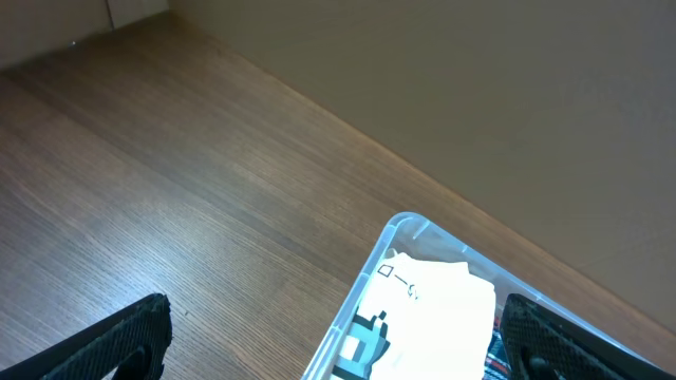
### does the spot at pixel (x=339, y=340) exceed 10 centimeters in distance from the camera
Yes.

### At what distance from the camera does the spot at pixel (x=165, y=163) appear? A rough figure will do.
44 centimeters.

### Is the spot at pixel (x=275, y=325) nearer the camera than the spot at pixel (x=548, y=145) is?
Yes.

